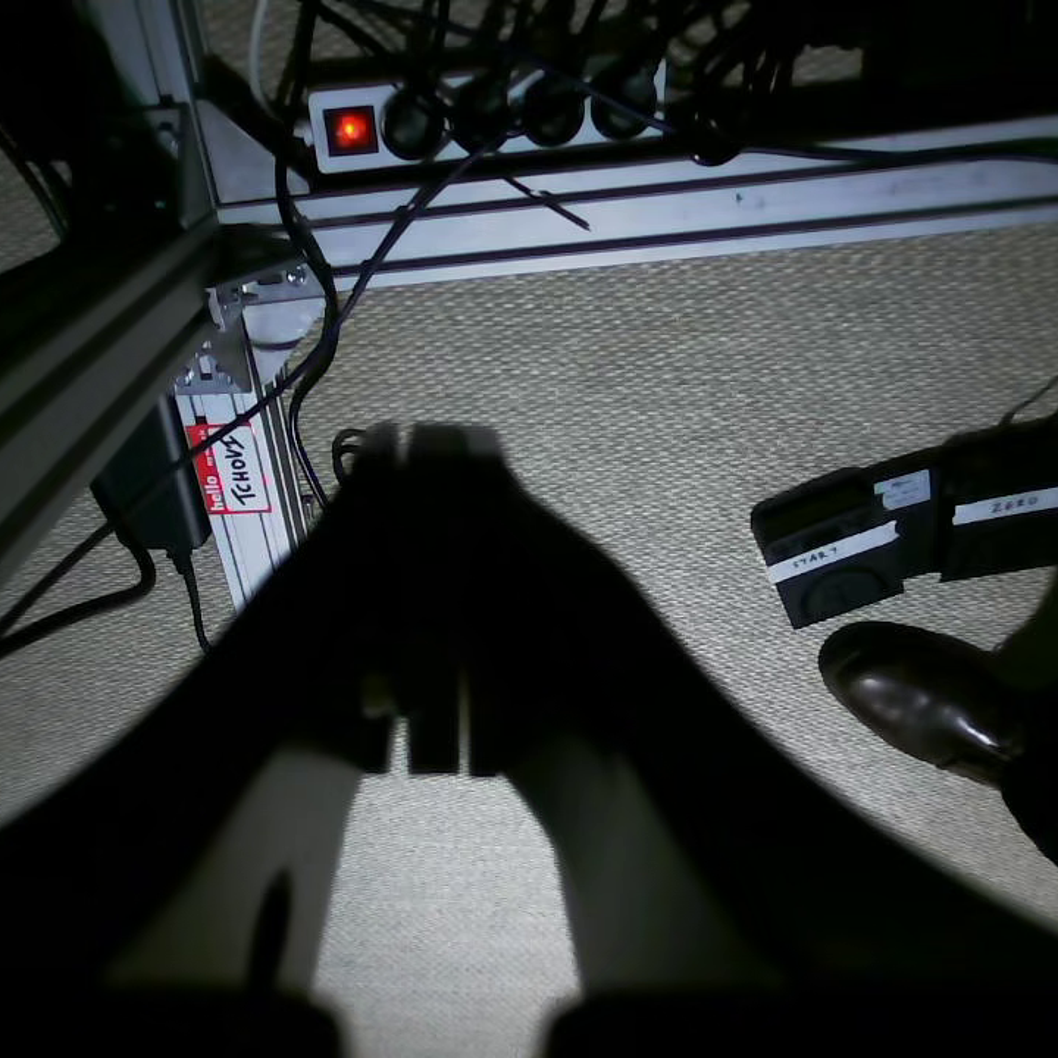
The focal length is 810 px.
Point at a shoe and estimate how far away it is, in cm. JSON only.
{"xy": [925, 701], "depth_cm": 71.3}
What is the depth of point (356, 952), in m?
1.10
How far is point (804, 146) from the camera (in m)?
0.52
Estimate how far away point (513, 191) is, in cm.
54.6
